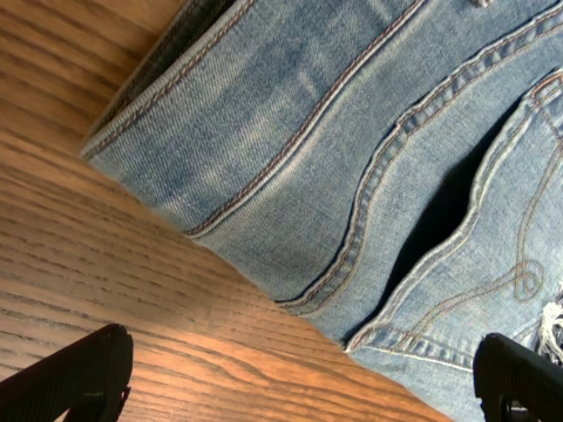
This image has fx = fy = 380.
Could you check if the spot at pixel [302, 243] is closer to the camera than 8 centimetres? no
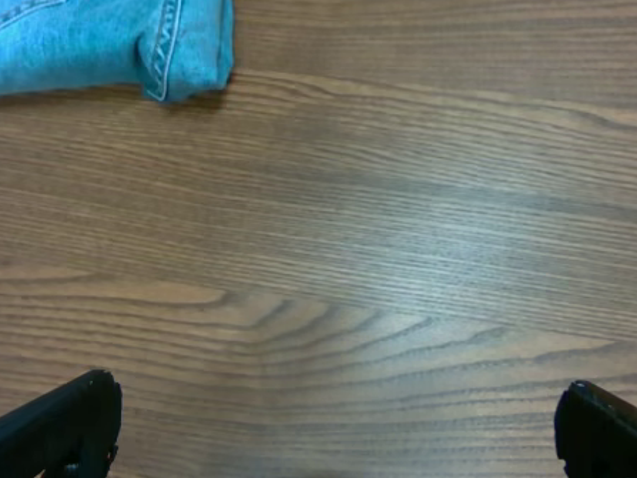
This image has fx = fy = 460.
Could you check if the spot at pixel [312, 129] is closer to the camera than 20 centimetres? no
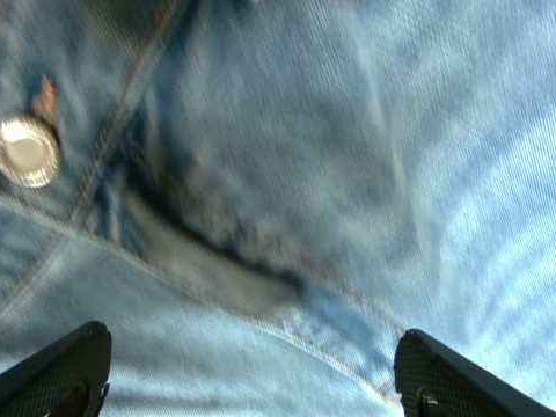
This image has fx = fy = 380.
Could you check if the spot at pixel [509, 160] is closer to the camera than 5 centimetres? no
